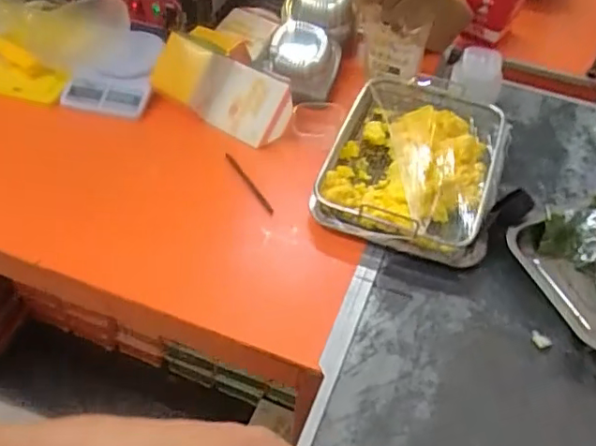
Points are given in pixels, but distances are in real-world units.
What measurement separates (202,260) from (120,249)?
15.7 cm

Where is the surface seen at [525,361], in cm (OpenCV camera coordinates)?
(27.1, 16.5, 68.6)

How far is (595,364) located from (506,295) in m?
0.13

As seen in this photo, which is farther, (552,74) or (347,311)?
(552,74)

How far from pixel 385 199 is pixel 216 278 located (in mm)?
379

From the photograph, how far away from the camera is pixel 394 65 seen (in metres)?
0.96

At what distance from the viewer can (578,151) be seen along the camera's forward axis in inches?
37.15

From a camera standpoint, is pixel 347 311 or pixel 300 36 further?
pixel 300 36

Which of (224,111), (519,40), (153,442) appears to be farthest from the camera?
(519,40)

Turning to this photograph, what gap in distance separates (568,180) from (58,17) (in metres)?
0.96

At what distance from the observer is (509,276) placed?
30.08 inches

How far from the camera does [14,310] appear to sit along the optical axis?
1203 mm

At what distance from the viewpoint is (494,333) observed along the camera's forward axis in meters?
0.71

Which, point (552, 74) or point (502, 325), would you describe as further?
point (552, 74)

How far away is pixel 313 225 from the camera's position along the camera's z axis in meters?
0.81

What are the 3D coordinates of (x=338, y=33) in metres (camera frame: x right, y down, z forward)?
(0.077, -0.357, 1.082)

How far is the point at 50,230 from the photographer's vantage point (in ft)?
3.62

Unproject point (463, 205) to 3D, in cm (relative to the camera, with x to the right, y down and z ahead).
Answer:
(22.8, -2.4, 79.5)

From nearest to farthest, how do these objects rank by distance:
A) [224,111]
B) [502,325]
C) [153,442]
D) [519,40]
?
[153,442], [502,325], [224,111], [519,40]

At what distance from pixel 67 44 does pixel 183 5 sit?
0.23 metres

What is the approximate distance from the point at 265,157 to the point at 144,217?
28.3 cm

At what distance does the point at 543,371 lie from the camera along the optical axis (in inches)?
26.71

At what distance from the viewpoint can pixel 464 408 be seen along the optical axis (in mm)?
640
